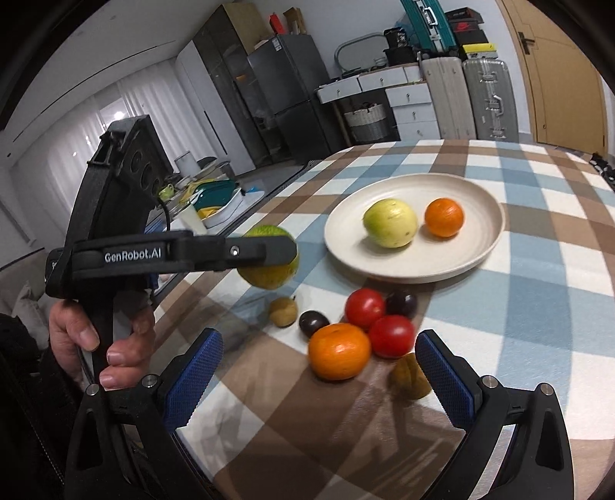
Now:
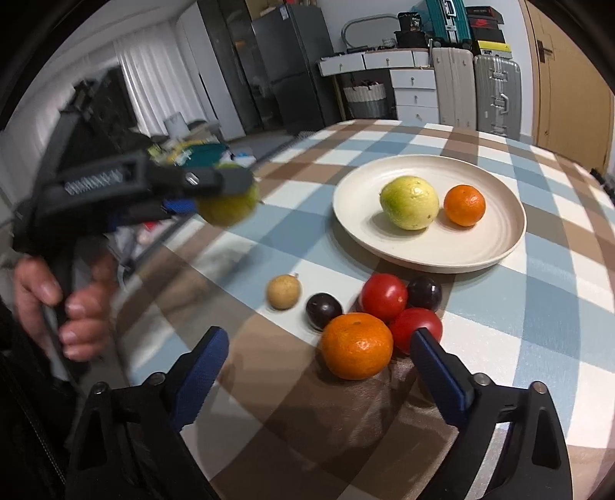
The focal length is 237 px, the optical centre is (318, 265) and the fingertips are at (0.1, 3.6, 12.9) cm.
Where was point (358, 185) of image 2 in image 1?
[348, 212]
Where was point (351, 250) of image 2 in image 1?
[343, 271]
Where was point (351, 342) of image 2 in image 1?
[327, 346]
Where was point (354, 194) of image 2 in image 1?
[344, 221]
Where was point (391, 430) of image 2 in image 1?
[373, 426]
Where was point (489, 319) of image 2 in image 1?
[469, 320]
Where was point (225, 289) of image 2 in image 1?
[236, 313]
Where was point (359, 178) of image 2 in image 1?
[350, 206]
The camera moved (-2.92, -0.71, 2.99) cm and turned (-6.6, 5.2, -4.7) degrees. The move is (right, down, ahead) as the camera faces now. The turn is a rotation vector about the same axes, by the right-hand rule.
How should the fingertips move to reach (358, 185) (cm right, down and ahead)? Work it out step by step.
In image 1: (348, 212)
Lens distortion: small
Corrected for the turn = (348, 212) rotated by (6.6, -5.2, 4.7) degrees = (332, 185)
Shift in x = 332 - 358 = -26 px
Pixels from centre = 332 - 318 = 14 px
Depth = (focal length * move right - pixels from centre * move ahead) / shift = (237 * (-2.92) - 14 * 2.99) / (-26) = (-692.04 - 41.86) / (-26) = -733.9 / (-26) = 28.2 cm
Right of the camera ~ 5.0 cm
Down from the camera ~ -10.1 cm
Offset = (right, down, depth) - fingertips = (5.0, -10.1, 28.2) - (0.1, 3.6, 12.9) = (4.9, -13.7, 15.3) cm
Would the fingertips close on that exact spot? no
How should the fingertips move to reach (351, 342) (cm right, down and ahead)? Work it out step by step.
In image 1: (327, 346)
Lens distortion: small
Corrected for the turn = (327, 346) rotated by (6.6, -5.2, 4.7) degrees = (300, 316)
Shift in x = 300 - 351 = -51 px
Pixels from centre = 300 - 318 = -18 px
Depth = (focal length * move right - pixels from centre * move ahead) / shift = (237 * (-2.92) - (-18) * 2.99) / (-51) = (-692.04 - (-53.82)) / (-51) = -638.22 / (-51) = 12.5 cm
Right of the camera ~ 1.8 cm
Down from the camera ~ 4.2 cm
Offset = (right, down, depth) - fingertips = (1.8, 4.2, 12.5) - (0.1, 3.6, 12.9) = (1.7, 0.6, -0.4) cm
Would the fingertips close on that exact spot? yes
